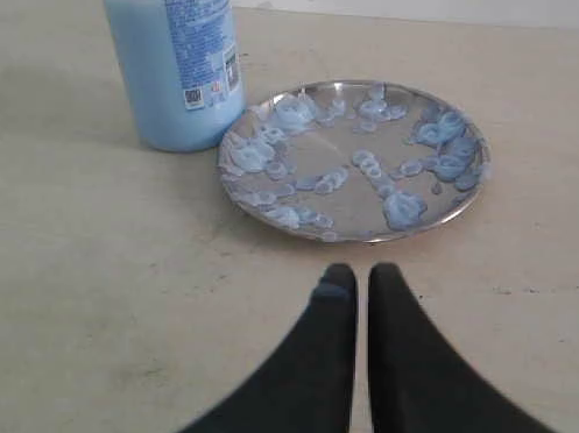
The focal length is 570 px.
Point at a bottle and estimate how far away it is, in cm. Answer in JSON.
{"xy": [171, 25], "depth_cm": 39.1}
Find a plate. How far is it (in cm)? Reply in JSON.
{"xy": [354, 161], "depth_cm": 44.4}
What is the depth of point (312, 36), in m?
0.64
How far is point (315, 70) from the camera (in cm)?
57.0
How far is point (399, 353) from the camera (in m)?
0.08
